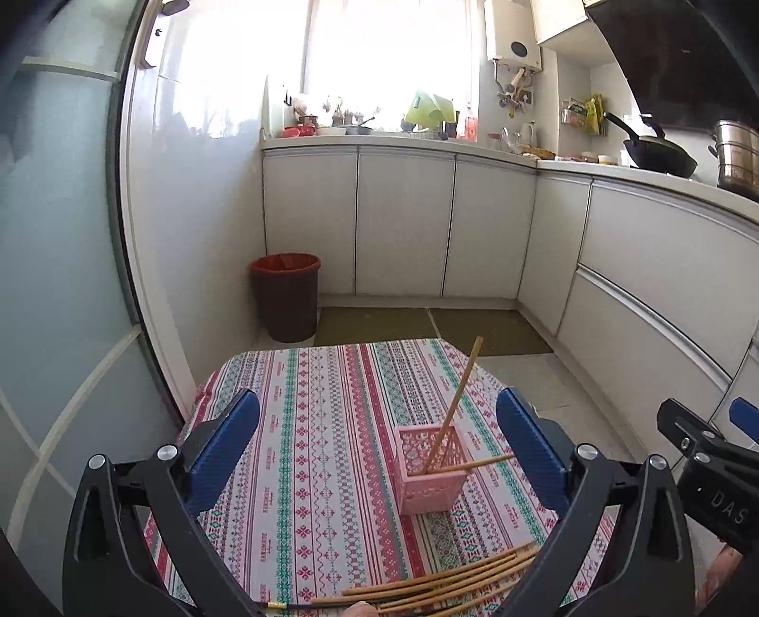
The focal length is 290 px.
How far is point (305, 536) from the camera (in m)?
0.266
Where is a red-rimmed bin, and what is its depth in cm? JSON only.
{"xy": [285, 279], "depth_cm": 98.1}
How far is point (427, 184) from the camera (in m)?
1.122
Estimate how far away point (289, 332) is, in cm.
110.3
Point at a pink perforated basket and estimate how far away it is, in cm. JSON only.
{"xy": [430, 491], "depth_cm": 27.4}
